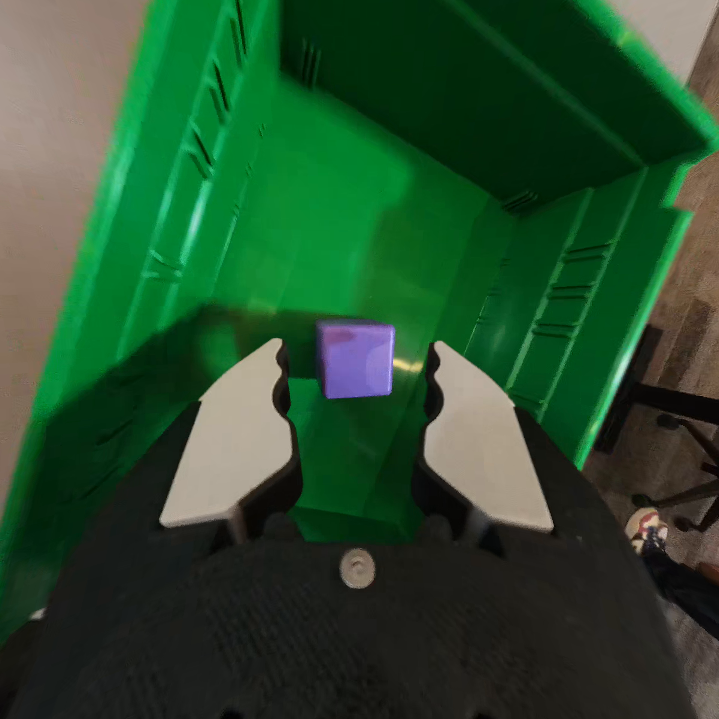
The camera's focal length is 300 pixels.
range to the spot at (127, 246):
0.093 m
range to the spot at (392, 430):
0.234 m
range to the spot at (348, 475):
0.230 m
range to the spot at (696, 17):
0.240 m
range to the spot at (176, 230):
0.119 m
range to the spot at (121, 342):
0.108 m
